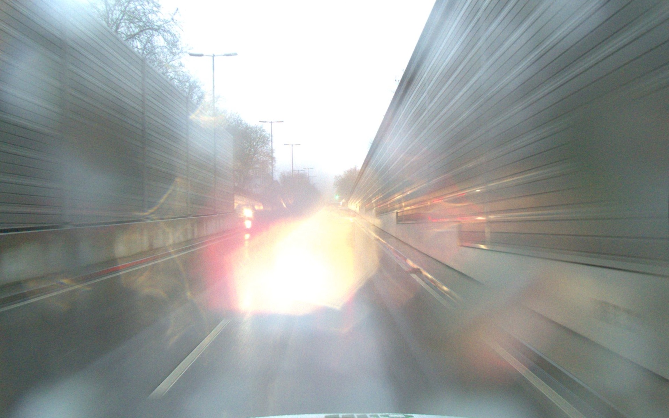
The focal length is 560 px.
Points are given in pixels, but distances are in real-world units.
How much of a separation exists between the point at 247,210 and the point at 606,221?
46545 mm

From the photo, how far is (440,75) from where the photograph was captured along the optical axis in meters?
14.1

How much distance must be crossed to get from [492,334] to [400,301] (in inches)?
99.2

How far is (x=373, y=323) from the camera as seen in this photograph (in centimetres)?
749

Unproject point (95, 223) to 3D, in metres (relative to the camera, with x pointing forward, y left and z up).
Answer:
(13.17, 5.72, -0.40)

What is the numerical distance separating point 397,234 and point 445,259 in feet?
34.6

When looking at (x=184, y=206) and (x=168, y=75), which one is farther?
(x=184, y=206)

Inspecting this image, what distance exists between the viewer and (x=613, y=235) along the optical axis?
5.53m

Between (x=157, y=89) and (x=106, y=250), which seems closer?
(x=106, y=250)

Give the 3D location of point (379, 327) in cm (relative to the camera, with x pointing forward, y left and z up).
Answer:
(726, -51, -150)

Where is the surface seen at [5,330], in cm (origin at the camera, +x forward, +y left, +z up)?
(929, 552, -197)

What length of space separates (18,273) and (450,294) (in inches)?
292

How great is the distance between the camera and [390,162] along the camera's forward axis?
89.7 feet

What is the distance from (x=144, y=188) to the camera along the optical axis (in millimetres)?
16627

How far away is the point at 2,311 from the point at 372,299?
556 centimetres

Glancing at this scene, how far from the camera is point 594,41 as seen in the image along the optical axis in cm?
583

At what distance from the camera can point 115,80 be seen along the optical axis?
14.5m

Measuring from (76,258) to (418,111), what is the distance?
10871 mm

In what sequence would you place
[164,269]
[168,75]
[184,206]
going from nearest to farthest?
[164,269] → [168,75] → [184,206]

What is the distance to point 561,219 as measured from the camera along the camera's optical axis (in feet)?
22.5

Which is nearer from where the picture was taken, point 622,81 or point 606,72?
point 622,81

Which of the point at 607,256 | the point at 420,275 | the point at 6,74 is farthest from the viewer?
the point at 420,275

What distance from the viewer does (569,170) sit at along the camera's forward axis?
6592 mm
